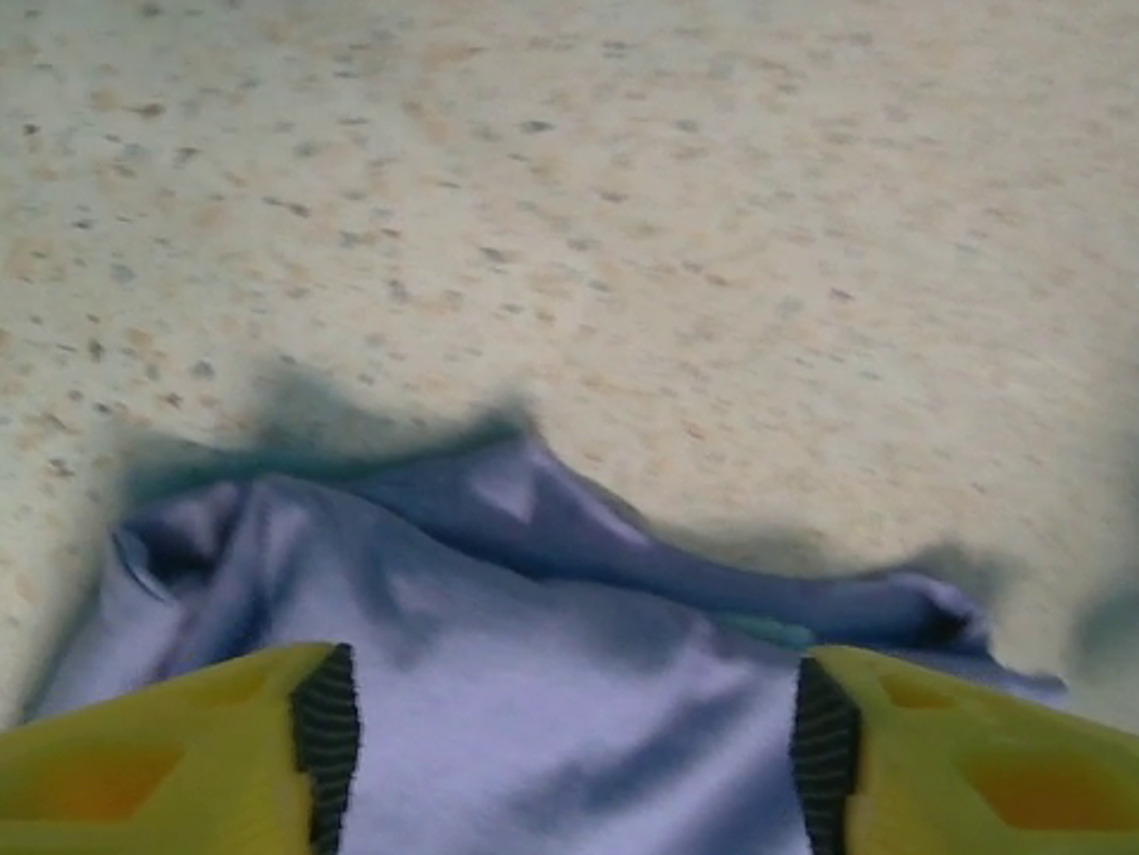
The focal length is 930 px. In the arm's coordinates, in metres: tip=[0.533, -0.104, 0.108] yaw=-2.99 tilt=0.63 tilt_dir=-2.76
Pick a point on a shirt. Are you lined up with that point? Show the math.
Shirt: at (511, 591)
Where the gripper would land if it went straight down: (277, 406)
Error right in the picture ~ 0.035 m
Error up in the picture ~ -0.041 m
Picture right, in the arm's axes = (cos(yaw), sin(yaw)) = (cos(-2.99), sin(-2.99)) = (-0.989, -0.151)
Picture up, in the arm's axes = (-sin(yaw), cos(yaw)) = (0.151, -0.989)
Move = error right * picture right + error up * picture up = 0.035 * (-0.989, -0.151) + (-0.041) * (0.151, -0.989) = (-0.041, 0.035) m
New position = tip + move = (0.533, -0.104) + (-0.041, 0.035) = (0.492, -0.069) m
Distance to move = sqrt((-0.041)**2 + 0.035**2) = 0.054 m
Lined up (within 0.02 m)? 0.054 >= 0.02, so no
